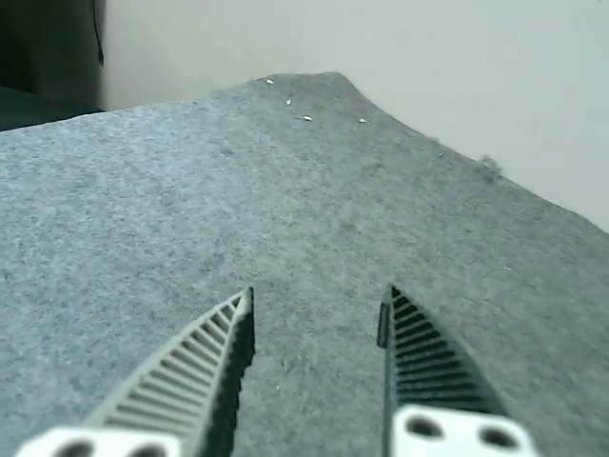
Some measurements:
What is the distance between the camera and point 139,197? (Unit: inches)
11.4 in or so.

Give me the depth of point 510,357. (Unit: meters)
It's about 0.255 m away.

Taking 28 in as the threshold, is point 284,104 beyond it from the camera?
no

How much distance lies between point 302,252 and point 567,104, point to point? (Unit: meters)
Straight line: 0.301 m.

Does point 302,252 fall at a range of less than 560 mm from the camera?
yes

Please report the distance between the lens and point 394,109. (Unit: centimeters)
About 47.6 cm from the camera.

